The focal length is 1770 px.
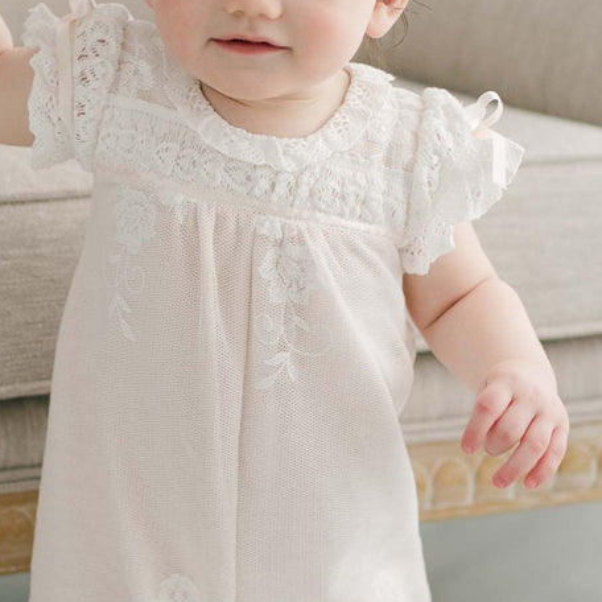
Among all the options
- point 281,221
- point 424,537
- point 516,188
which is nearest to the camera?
point 281,221

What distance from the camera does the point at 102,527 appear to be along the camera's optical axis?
0.99 metres

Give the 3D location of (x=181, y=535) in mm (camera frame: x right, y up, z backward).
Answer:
(-67, -132, -992)

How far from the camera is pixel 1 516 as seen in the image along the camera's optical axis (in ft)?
3.79

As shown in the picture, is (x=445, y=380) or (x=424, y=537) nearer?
(x=445, y=380)

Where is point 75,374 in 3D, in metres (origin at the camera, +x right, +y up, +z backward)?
(-0.13, -0.04, -0.99)

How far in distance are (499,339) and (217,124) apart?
200 mm

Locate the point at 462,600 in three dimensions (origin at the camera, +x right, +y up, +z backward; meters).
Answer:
(0.16, -0.30, -1.78)

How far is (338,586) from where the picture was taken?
102cm

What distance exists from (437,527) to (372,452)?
0.98 m

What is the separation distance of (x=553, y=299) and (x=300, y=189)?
324mm

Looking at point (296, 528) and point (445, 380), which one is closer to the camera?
point (296, 528)

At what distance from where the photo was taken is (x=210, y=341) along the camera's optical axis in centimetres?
96

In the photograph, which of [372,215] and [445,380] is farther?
[445,380]

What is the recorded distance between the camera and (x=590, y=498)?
131cm

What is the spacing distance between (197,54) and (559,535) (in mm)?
977

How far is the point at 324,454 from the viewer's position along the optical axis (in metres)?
1.00

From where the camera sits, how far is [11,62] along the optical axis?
3.31 feet

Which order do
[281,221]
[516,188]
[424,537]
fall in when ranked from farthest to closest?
[424,537], [516,188], [281,221]

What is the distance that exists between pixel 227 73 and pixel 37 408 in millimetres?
324

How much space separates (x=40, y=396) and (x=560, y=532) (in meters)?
0.78

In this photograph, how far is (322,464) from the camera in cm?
100

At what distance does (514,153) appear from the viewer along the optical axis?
1.02 meters
